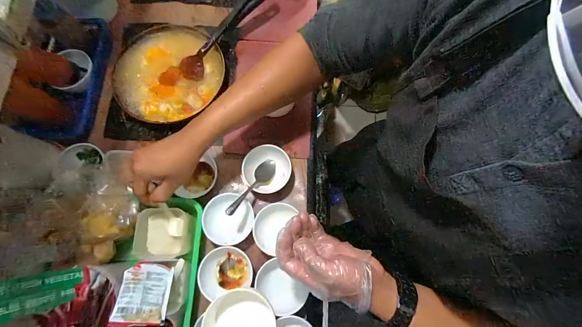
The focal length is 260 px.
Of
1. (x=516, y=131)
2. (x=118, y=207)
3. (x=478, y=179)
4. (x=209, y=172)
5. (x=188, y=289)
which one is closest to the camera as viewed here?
(x=516, y=131)

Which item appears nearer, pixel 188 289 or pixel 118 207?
pixel 118 207

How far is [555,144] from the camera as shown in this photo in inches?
6.35

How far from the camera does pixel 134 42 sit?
1.957 feet

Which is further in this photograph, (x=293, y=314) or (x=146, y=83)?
(x=146, y=83)

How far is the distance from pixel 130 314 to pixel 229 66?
1.681ft

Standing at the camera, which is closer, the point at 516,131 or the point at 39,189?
the point at 516,131

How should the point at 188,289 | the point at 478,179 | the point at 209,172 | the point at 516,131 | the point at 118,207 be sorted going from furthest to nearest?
the point at 209,172
the point at 188,289
the point at 118,207
the point at 478,179
the point at 516,131

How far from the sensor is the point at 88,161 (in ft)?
1.77

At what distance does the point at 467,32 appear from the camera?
0.659ft

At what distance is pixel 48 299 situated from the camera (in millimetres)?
290

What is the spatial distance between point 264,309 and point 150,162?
0.954 feet

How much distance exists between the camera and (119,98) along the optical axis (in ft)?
1.83

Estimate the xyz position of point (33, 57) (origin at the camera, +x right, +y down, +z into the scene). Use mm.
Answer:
(-511, -211, 526)

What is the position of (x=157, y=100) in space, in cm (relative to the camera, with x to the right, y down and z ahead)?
(-28.8, -13.5, 56.9)

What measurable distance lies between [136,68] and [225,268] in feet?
1.56

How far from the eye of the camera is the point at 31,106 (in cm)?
51.9

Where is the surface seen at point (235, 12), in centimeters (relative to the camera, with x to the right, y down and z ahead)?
(-11.7, -31.8, 55.6)

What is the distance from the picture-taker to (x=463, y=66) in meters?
0.21

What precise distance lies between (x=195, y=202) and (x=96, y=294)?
0.647 ft

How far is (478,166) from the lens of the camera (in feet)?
0.69

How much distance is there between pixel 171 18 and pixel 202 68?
206 mm

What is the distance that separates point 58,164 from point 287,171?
0.45 meters
